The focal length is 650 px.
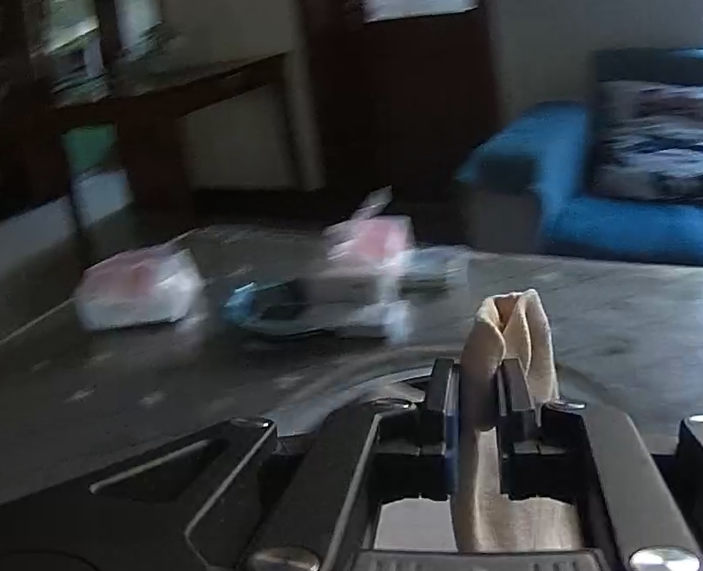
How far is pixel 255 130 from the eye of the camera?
283.5 centimetres

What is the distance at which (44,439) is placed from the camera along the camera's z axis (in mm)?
537

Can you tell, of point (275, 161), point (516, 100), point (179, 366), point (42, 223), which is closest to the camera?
point (179, 366)

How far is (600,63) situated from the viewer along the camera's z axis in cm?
191.5

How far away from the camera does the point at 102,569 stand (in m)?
0.059

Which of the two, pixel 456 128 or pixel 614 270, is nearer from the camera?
pixel 614 270

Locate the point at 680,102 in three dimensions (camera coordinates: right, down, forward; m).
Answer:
(0.979, -0.545, 1.701)

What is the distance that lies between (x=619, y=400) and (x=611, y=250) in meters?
1.056

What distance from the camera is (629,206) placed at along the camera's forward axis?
157.0 centimetres

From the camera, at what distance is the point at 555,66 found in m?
2.081

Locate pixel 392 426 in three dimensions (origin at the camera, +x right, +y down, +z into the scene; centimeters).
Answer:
(0.6, 2.2, 10.1)

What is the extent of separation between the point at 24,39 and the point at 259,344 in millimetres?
4079

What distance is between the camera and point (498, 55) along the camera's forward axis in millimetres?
2178

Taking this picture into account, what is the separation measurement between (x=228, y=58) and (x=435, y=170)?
1.077m

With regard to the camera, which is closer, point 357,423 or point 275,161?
point 357,423

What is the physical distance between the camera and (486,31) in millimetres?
2173

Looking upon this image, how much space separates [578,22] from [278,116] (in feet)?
4.447

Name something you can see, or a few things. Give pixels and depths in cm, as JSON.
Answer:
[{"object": "tissue packs", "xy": [145, 292], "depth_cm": 68.9}]
